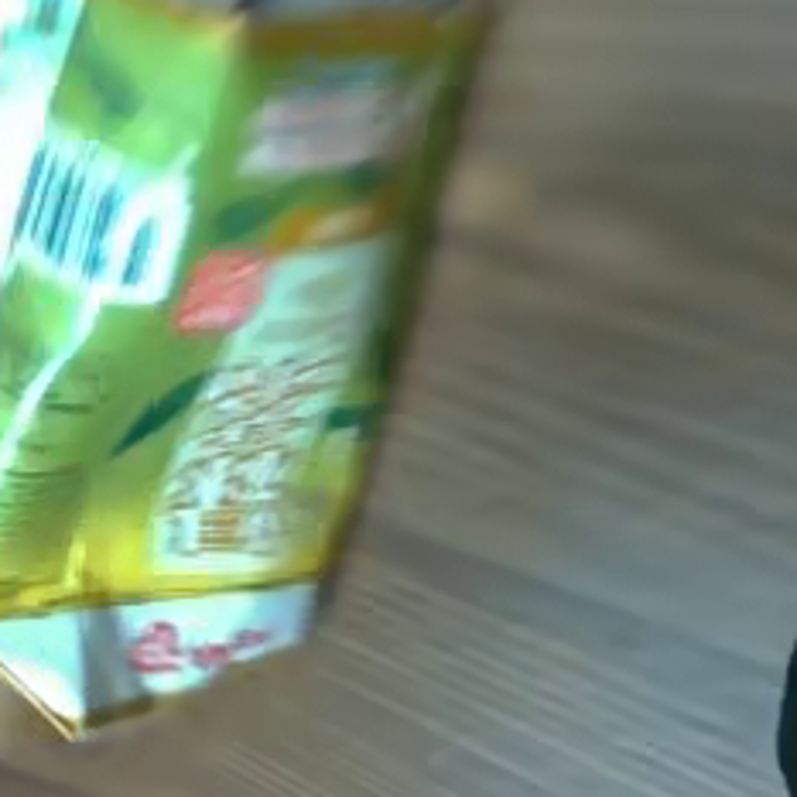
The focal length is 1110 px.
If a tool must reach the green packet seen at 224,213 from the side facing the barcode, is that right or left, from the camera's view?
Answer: left
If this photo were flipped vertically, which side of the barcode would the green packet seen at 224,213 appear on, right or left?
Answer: right
